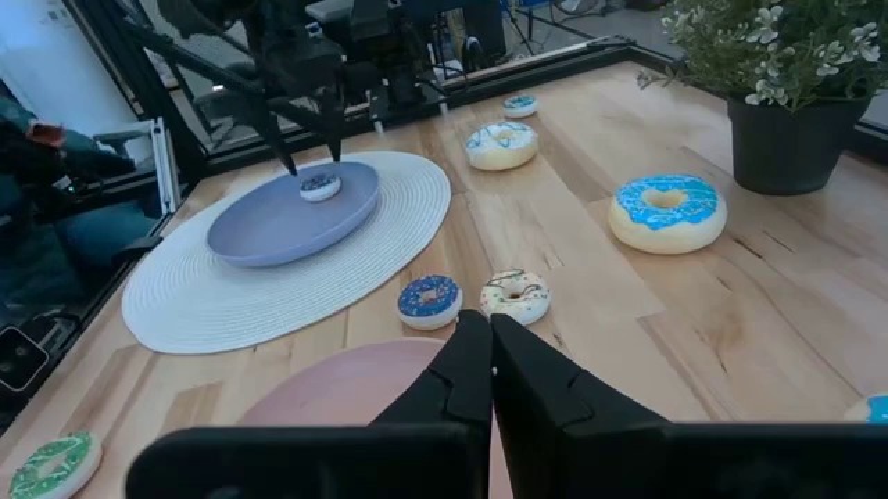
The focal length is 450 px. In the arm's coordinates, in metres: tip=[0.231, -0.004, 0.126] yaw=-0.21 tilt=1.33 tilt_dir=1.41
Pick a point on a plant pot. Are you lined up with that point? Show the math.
Plant pot: at (787, 144)
Spot straight below the gripper: below the picture
Offset right in the picture ≈ 0.226 m
Offset up in the picture ≈ 0.233 m
Picture right, in the arm's axes = (cos(yaw), sin(yaw)) = (cos(-0.21), sin(-0.21)) = (0.978, -0.208)
Picture up, in the arm's axes = (-sin(yaw), cos(yaw)) = (0.208, 0.978)
Move = offset right * picture right + offset up * picture up = 0.226 * (0.978, -0.208) + 0.233 * (0.208, 0.978) = (0.269, 0.181) m
Target = tip + move = (0.231, -0.004) + (0.269, 0.181) = (0.500, 0.177) m
Distance to move = sqrt(0.269^2 + 0.181^2) = 0.324 m
Lined up (within 0.02 m)? 0.324 >= 0.02, so no
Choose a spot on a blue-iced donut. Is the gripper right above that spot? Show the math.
Blue-iced donut: at (430, 302)
Spot straight below the gripper: below the picture
Offset right in the picture ≈ -0.046 m
Offset up in the picture ≈ 0.166 m
Picture right, in the arm's axes = (cos(yaw), sin(yaw)) = (cos(-0.21), sin(-0.21)) = (0.978, -0.208)
Picture up, in the arm's axes = (-sin(yaw), cos(yaw)) = (0.208, 0.978)
Move = offset right * picture right + offset up * picture up = -0.046 * (0.978, -0.208) + 0.166 * (0.208, 0.978) = (-0.010, 0.172) m
Target = tip + move = (0.231, -0.004) + (-0.010, 0.172) = (0.221, 0.168) m
Distance to move = sqrt((-0.010)^2 + 0.172^2) = 0.172 m
Lined up (within 0.02 m)? 0.172 >= 0.02, so no
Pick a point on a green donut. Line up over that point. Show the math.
Green donut: at (53, 463)
Spot straight below the gripper: below the picture
Offset right in the picture ≈ -0.288 m
Offset up in the picture ≈ 0.077 m
Picture right, in the arm's axes = (cos(yaw), sin(yaw)) = (cos(-0.21), sin(-0.21)) = (0.978, -0.208)
Picture up, in the arm's axes = (-sin(yaw), cos(yaw)) = (0.208, 0.978)
Move = offset right * picture right + offset up * picture up = -0.288 * (0.978, -0.208) + 0.077 * (0.208, 0.978) = (-0.266, 0.135) m
Target = tip + move = (0.231, -0.004) + (-0.266, 0.135) = (-0.035, 0.131) m
Distance to move = sqrt((-0.266)^2 + 0.135^2) = 0.298 m
Already lined up (within 0.02 m)? 0.298 >= 0.02, so no
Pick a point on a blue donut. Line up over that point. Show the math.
Blue donut: at (695, 209)
Spot straight below the gripper: below the picture
Offset right in the picture ≈ 0.149 m
Offset up in the picture ≈ 0.199 m
Picture right, in the arm's axes = (cos(yaw), sin(yaw)) = (cos(-0.21), sin(-0.21)) = (0.978, -0.208)
Picture up, in the arm's axes = (-sin(yaw), cos(yaw)) = (0.208, 0.978)
Move = offset right * picture right + offset up * picture up = 0.149 * (0.978, -0.208) + 0.199 * (0.208, 0.978) = (0.187, 0.164) m
Target = tip + move = (0.231, -0.004) + (0.187, 0.164) = (0.418, 0.160) m
Distance to move = sqrt(0.187^2 + 0.164^2) = 0.249 m
Already lined up (within 0.02 m)? 0.249 >= 0.02, so no
